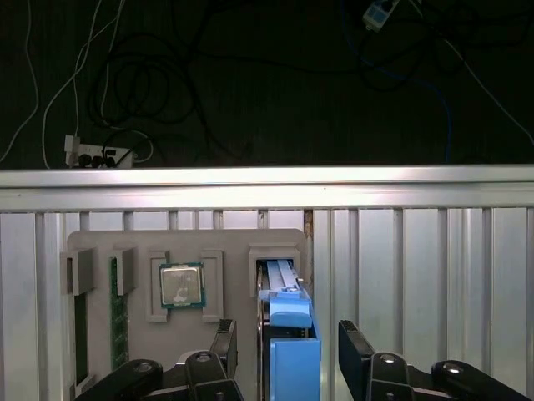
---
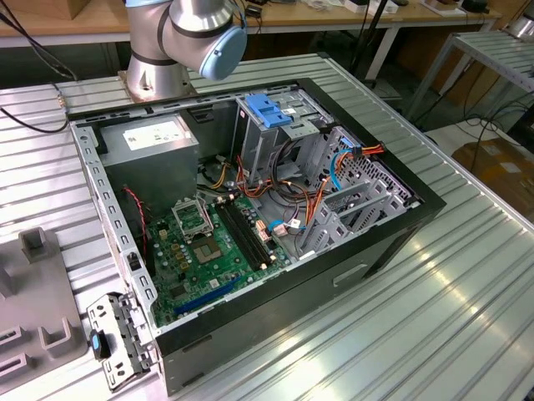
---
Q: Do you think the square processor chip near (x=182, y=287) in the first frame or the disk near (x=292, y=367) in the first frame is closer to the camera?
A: The disk.
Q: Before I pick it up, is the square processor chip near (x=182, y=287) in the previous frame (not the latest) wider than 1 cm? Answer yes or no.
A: Yes.
